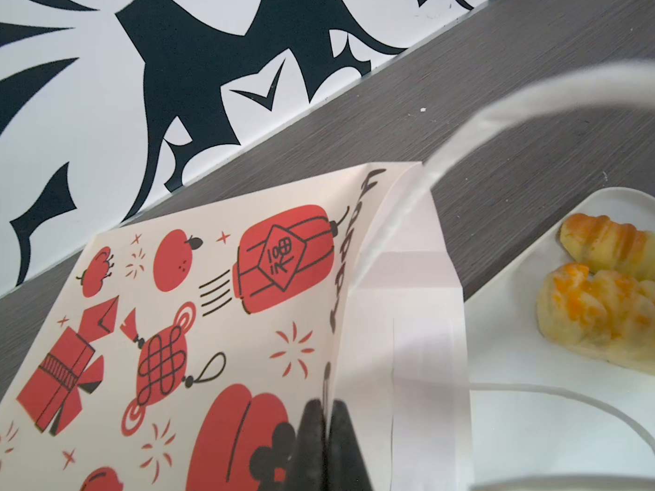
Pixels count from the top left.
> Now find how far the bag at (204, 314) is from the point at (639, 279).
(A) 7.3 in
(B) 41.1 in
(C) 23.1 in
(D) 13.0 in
D
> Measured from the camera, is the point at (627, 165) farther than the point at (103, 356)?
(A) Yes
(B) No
A
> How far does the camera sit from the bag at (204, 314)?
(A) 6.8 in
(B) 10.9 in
A
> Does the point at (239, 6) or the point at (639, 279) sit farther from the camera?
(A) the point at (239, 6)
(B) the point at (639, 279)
A
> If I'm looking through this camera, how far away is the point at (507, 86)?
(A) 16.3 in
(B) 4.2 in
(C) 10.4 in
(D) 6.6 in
A
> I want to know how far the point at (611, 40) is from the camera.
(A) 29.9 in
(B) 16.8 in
B
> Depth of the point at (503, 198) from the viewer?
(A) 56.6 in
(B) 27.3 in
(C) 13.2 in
C
